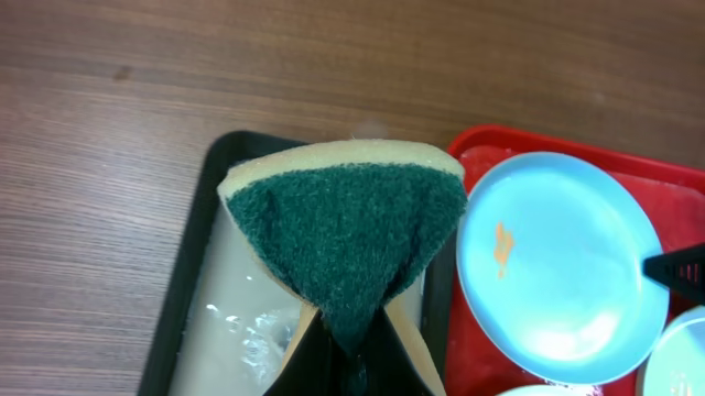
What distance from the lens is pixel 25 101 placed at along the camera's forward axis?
284 millimetres

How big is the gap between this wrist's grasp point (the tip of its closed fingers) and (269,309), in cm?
18.6

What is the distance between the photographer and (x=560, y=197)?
316 millimetres

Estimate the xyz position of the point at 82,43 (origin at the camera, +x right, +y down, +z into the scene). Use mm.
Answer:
(-233, -134, 304)

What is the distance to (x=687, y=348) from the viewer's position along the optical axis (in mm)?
292

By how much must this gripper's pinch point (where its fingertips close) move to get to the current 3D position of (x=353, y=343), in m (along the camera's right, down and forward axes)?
(0.001, -0.001, -0.014)

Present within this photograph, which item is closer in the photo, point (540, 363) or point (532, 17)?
point (540, 363)

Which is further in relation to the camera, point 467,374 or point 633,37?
point 633,37

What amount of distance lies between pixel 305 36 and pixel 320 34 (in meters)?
0.01

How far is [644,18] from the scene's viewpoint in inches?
15.77

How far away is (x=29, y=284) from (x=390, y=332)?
29.5cm

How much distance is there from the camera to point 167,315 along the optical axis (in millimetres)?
226

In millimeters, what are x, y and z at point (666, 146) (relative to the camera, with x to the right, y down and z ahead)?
(318, -53, 357)

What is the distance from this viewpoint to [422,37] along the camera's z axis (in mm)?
353

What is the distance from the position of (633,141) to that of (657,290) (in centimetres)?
14.9

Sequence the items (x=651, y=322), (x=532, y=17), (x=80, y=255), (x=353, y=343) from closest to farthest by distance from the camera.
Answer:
1. (x=353, y=343)
2. (x=80, y=255)
3. (x=651, y=322)
4. (x=532, y=17)

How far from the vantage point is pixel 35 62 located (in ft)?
0.96

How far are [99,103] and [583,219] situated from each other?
425mm

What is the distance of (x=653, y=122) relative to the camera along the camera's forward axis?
0.36 meters

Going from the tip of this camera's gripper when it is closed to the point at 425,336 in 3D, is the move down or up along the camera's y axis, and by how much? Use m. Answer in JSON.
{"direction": "down", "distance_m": 0.066}

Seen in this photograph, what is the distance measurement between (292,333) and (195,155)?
0.16m

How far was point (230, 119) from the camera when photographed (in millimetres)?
304

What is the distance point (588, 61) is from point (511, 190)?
18.8cm

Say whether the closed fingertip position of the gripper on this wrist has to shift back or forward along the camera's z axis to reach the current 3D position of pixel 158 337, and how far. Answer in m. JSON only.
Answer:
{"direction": "forward", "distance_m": 0.122}

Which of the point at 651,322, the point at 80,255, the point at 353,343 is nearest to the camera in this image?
the point at 353,343

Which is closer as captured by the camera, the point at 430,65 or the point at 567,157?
the point at 567,157

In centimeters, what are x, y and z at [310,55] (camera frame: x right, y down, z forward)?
(-4.0, -13.4, 33.1)
